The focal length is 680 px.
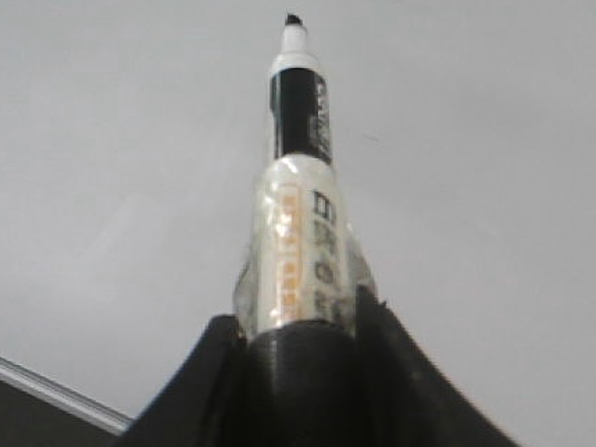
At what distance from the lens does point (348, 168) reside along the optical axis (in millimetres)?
342

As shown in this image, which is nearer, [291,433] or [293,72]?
[291,433]

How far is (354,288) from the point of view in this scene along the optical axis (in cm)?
12.1

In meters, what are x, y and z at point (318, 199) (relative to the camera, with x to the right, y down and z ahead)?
(0.004, -0.004, 0.122)

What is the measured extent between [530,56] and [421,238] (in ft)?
0.335

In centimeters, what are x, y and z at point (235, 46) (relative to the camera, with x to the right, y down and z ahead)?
(-3.1, -8.7, 33.3)

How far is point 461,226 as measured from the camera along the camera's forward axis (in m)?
0.338

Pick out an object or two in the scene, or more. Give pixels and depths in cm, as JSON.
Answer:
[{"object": "marker", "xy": [299, 210], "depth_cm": 12.0}, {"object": "board", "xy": [518, 111], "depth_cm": 30.8}]

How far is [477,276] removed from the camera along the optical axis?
0.347 metres

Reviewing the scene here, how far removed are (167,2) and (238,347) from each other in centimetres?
27.1

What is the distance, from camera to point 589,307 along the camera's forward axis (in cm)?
33.6

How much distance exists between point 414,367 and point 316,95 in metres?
0.074

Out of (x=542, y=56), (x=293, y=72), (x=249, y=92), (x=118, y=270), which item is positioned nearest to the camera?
(x=293, y=72)

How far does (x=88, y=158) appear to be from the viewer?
381 mm

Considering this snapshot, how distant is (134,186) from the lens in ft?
1.250

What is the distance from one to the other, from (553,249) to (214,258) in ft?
0.583

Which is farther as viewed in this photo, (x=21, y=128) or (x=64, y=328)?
(x=64, y=328)

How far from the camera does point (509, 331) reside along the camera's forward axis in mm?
354
